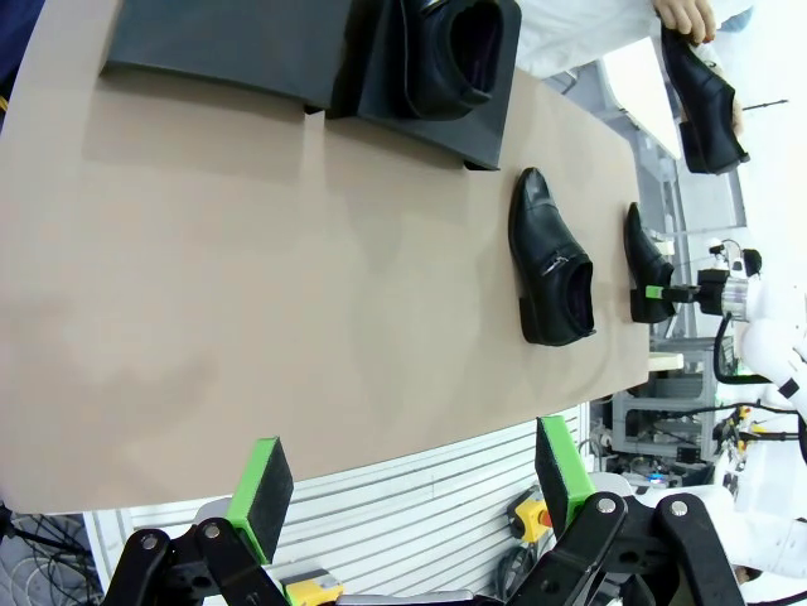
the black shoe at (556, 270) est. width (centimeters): 10.4
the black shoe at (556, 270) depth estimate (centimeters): 61.3
